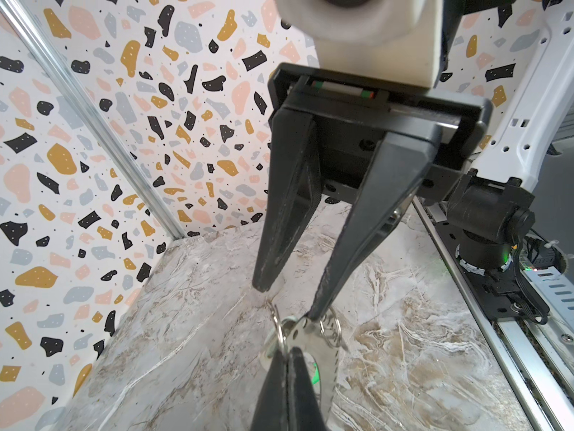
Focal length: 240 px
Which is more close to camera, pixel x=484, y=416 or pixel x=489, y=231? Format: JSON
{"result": "pixel x=484, y=416"}
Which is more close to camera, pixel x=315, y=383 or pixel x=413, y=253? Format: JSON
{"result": "pixel x=315, y=383"}
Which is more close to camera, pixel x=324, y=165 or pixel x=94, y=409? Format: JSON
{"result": "pixel x=324, y=165"}
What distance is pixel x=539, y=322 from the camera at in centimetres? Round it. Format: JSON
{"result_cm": 29}
